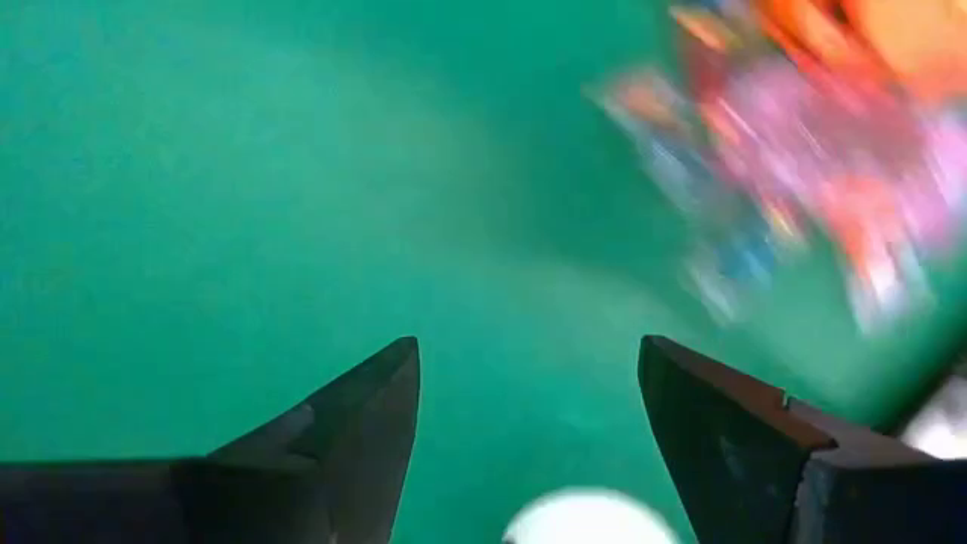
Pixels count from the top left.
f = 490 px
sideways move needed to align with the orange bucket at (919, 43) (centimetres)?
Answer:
17.4 centimetres to the right
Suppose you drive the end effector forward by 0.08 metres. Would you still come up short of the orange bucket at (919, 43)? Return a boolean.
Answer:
true
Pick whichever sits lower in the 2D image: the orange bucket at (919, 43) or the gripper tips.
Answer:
the gripper tips
